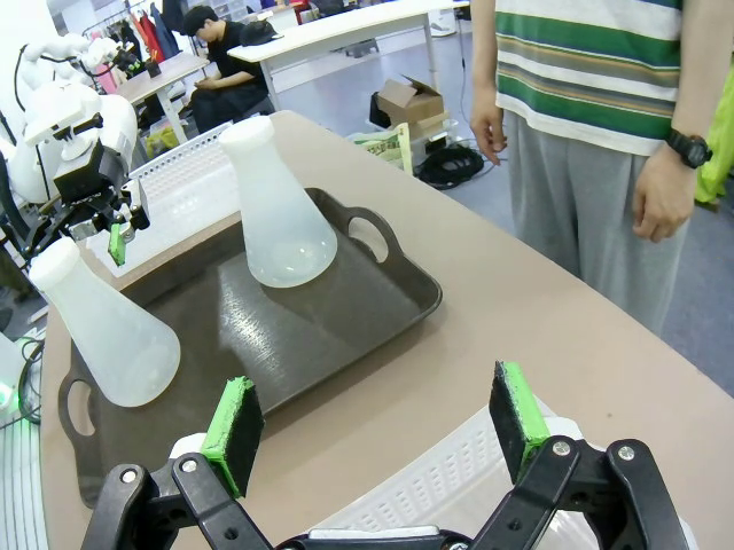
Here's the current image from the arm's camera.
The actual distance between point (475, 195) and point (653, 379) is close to 184.3 cm.
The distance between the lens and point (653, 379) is 28.4 cm.
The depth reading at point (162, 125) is 367.0 cm.
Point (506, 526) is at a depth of 7.1 cm.
